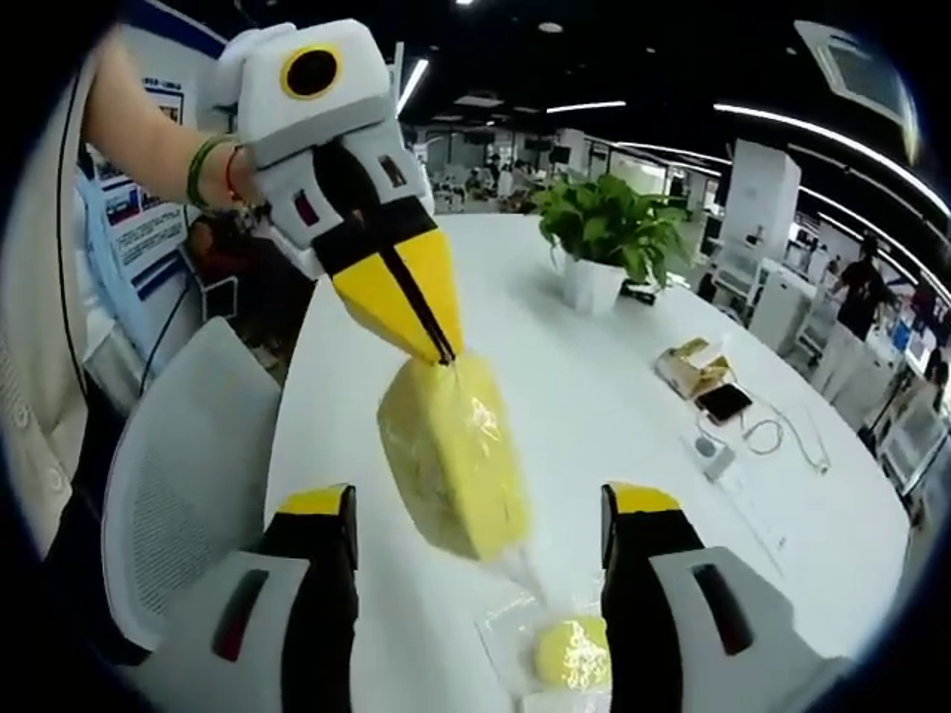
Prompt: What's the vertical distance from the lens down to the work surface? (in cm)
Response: 32.1

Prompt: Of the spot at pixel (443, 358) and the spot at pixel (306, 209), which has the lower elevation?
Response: spot at pixel (443, 358)

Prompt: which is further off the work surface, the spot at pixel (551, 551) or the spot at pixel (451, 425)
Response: spot at pixel (451, 425)

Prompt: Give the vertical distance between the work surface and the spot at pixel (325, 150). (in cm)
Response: 33.3

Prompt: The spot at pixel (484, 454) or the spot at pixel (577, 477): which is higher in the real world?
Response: spot at pixel (484, 454)

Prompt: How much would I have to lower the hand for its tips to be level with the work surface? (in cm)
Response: 20.3

